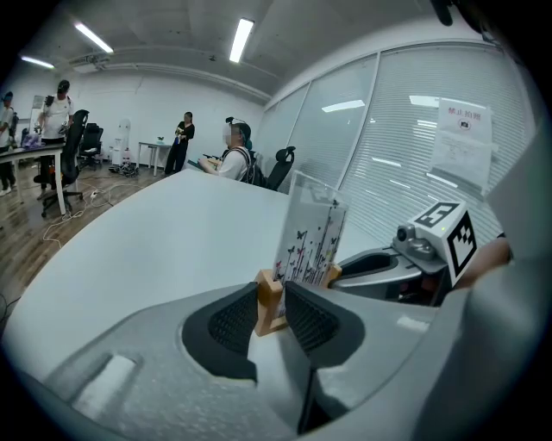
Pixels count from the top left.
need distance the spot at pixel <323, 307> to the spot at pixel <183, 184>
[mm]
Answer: 548 mm
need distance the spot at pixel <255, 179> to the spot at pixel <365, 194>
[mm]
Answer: 870 mm
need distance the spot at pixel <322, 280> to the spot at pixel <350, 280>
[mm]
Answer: 31 mm
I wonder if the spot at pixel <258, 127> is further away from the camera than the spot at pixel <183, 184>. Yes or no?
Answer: yes
